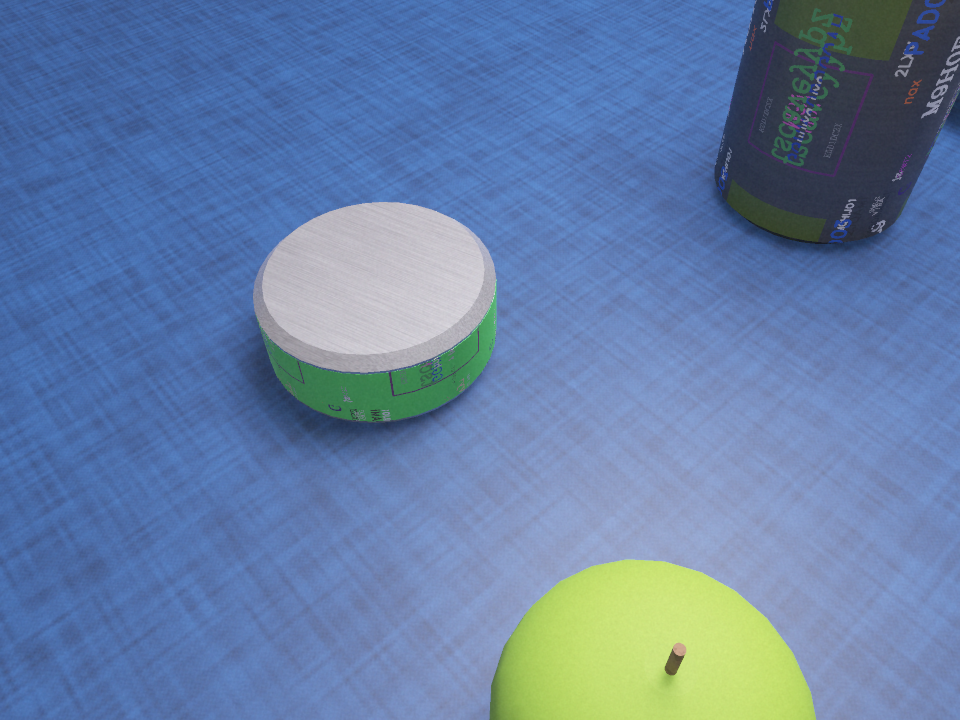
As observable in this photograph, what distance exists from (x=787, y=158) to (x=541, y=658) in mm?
226

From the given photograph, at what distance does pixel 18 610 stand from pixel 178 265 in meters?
0.150

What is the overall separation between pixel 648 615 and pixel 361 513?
11.7 cm

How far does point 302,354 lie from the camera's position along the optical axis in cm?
26.0

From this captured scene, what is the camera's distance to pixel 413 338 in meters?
0.260

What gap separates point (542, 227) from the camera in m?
0.349

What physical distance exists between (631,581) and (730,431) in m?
0.116

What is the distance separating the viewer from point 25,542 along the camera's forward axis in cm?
25.4

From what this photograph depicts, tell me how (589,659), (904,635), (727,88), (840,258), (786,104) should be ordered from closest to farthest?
(589,659), (904,635), (786,104), (840,258), (727,88)

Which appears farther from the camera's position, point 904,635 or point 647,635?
point 904,635

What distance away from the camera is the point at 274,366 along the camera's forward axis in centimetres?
28.5

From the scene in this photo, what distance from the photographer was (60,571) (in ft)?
0.811

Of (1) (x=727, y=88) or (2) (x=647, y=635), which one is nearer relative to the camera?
(2) (x=647, y=635)

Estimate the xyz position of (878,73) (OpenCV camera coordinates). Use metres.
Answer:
(0.136, -0.097, 0.275)

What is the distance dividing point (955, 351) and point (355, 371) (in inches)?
8.66

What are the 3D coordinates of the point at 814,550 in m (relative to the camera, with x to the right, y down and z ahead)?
(0.102, 0.058, 0.248)

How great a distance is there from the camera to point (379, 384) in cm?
26.2

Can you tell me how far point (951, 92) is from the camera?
28.9cm

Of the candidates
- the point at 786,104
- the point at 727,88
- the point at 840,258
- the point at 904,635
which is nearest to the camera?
the point at 904,635

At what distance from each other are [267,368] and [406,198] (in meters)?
0.110

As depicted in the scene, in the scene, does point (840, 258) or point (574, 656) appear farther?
point (840, 258)

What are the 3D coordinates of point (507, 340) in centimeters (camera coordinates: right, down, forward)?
(1.0, -0.7, 30.6)

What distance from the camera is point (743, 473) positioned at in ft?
0.873
